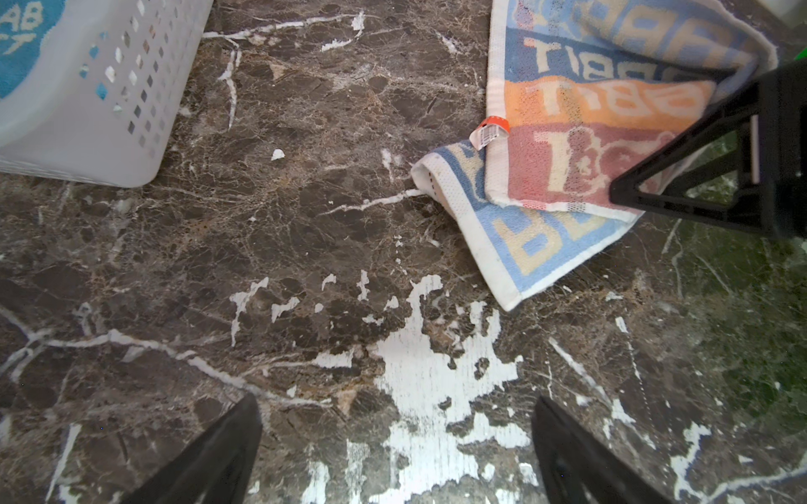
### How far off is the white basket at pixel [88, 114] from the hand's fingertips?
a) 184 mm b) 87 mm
a

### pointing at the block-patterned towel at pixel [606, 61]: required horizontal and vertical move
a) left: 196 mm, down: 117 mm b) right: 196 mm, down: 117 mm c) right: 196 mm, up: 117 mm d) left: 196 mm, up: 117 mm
c

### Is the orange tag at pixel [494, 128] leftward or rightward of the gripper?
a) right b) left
a

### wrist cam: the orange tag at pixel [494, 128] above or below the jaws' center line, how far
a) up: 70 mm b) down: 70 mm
a

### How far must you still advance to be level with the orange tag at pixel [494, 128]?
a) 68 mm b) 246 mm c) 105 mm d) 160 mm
d

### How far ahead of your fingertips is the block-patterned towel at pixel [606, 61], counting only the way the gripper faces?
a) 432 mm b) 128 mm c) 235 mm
c

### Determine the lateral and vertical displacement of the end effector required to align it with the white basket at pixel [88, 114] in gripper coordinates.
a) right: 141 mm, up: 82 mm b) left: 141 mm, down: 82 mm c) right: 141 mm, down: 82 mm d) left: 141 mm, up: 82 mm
d

